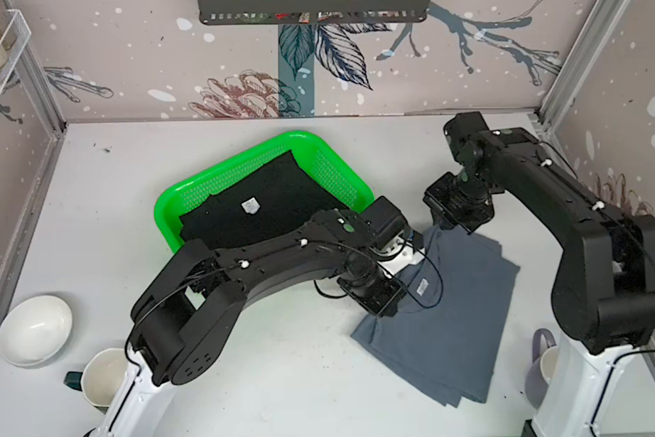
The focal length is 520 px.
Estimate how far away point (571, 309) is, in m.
0.543
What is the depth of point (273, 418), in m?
0.815
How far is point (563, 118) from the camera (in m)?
1.239
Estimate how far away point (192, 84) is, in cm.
121.1
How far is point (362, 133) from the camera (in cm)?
122.7
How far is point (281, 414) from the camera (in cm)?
81.8
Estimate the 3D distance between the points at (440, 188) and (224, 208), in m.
0.413
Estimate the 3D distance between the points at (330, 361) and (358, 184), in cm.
32.6
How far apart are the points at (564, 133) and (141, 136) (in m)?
1.025
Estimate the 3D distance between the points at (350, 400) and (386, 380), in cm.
6.9
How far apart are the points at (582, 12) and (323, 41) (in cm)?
54.8
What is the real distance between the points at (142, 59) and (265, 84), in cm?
28.6
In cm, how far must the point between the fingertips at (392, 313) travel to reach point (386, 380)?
10.7
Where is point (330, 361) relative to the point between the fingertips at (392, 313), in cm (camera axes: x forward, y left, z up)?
-0.1, 10.4, -8.0
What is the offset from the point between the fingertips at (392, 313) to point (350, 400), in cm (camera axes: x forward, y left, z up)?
-4.0, 7.6, -12.8
